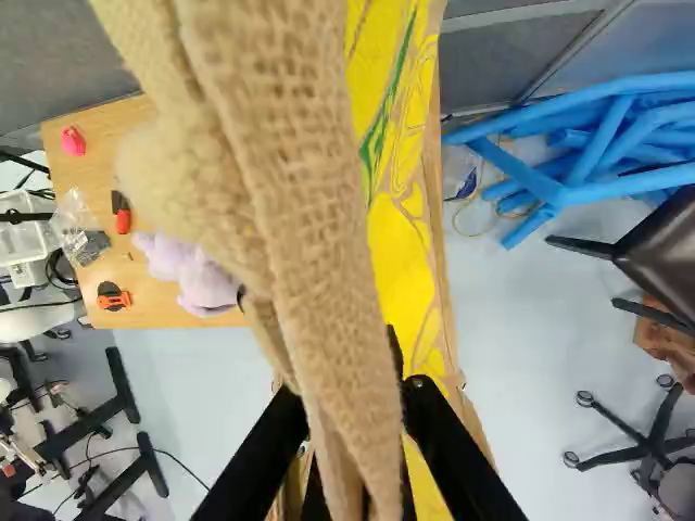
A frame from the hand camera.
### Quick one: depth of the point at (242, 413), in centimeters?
Approximately 168.0 cm

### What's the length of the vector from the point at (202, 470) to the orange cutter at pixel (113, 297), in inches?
Approximately 71.5 in

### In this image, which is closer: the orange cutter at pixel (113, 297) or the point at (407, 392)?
The point at (407, 392)

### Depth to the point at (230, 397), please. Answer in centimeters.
Approximately 166.8 cm

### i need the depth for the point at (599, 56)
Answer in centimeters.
Approximately 67.9 cm

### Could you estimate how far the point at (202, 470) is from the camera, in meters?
Approximately 1.848 m

